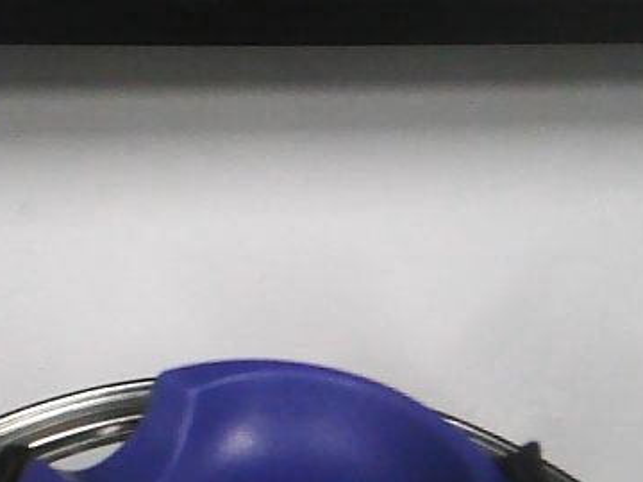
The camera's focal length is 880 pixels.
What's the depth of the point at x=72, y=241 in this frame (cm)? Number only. 36.5
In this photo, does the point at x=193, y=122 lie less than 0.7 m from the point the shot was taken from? Yes.
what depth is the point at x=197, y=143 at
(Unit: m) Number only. 0.365
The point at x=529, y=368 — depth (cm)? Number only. 45.2
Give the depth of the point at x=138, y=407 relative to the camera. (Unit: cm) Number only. 17.3
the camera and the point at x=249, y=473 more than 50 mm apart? Yes.
